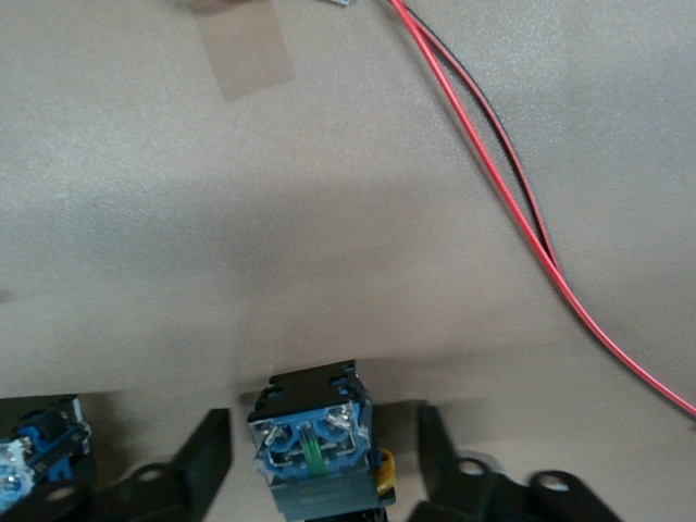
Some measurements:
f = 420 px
How far away does the spot at pixel (386,75) sit from the point where this was shot (m)? Format: JSON
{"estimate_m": 0.126}
Compute the depth of the spot at pixel (333,246) in camera coordinates. Answer in m. Format: JSON
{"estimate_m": 0.140}
Tell me the distance between the camera and the spot at pixel (530,427). Answer in m. Format: JSON
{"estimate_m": 0.153}
the spot at pixel (233,88) further than 0.2m from cam
Format: JSON
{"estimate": false}
